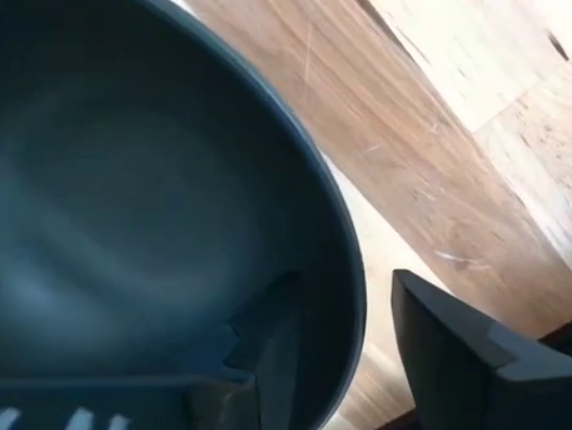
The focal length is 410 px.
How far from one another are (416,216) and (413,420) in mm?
114

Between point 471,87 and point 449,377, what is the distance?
10.5 centimetres

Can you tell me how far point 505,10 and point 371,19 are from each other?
4.3cm

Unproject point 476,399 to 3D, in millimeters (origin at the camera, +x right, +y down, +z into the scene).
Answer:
(30, 29, 61)

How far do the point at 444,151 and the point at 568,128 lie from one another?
4.4 cm

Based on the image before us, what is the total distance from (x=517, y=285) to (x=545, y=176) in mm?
49

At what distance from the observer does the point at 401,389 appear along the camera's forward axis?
20.1 centimetres

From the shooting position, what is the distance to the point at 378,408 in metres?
0.21

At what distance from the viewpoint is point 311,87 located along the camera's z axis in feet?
0.47

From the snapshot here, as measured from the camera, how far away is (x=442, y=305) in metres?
0.08

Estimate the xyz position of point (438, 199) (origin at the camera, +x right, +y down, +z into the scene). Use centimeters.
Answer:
(6.0, -0.6, 15.6)

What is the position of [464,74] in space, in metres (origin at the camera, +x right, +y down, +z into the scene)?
(0.062, -0.048, 0.136)

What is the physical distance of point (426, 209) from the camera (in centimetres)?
15.8

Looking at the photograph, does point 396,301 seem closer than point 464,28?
Yes

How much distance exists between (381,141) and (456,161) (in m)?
0.03

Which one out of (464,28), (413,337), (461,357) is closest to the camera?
(461,357)

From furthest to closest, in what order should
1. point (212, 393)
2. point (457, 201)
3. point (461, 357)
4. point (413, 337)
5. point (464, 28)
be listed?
point (457, 201) > point (464, 28) > point (413, 337) > point (461, 357) > point (212, 393)

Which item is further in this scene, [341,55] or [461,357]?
[341,55]

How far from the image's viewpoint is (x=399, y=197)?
0.16m

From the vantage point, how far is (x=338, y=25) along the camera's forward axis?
5.27 inches

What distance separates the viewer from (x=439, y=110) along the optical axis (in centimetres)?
14.2

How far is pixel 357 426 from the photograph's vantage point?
0.21 m
